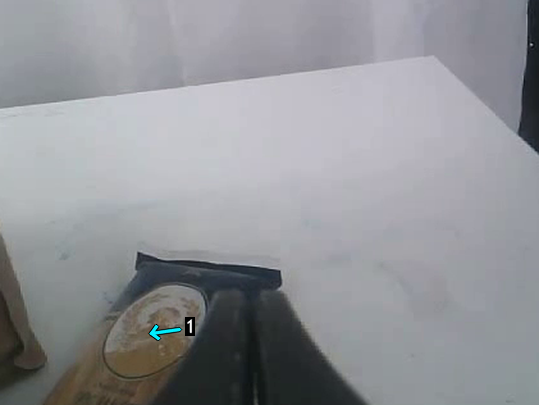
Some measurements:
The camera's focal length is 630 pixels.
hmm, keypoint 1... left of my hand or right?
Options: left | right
left
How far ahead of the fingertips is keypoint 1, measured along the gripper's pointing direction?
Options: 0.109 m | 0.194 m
0.194 m
